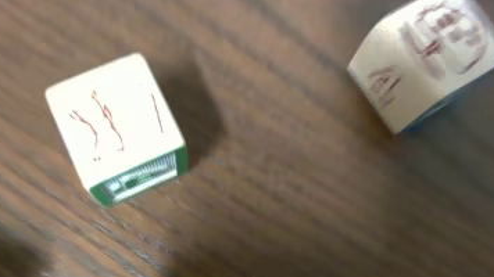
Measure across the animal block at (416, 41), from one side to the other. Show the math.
Real size ≈ 3.1 cm
Opposite edges: (395, 11), (453, 93)
Size in pixels = sqrt((453 - 395)^2 + (93 - 11)^2) = 100 px
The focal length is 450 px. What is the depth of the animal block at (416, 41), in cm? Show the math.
Distance = focal length * real size / size in pixels = 450 * 3.1 / 100 = 13.9 cm
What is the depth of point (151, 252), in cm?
14.6
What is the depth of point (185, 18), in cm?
16.3
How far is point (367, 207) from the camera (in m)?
0.152
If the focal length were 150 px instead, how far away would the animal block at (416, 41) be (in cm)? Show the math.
Distance = focal length * real size / size in pixels = 150 * 3.1 / 100 = 4.7 cm
